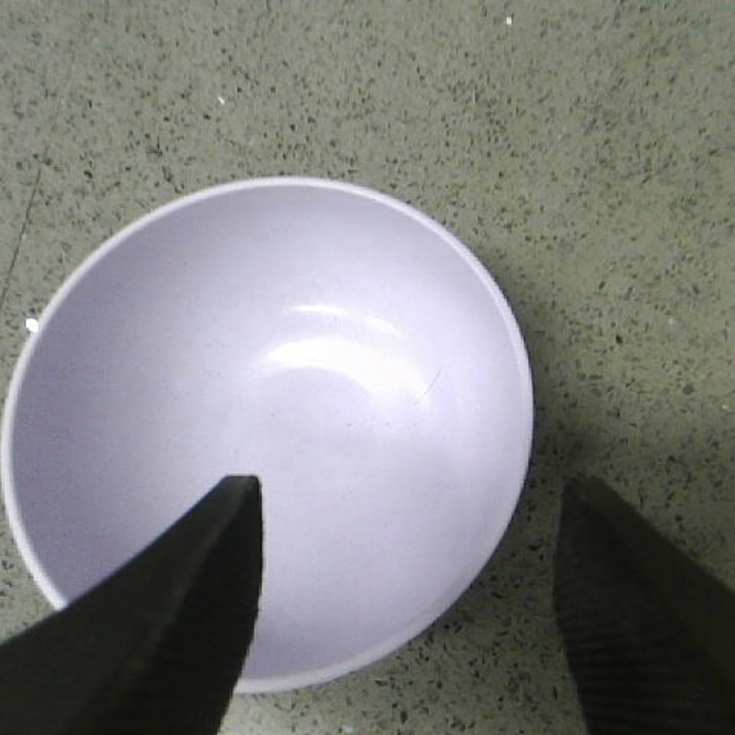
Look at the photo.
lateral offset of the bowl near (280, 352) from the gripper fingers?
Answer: 42 millimetres left
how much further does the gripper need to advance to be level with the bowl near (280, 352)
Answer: 125 millimetres
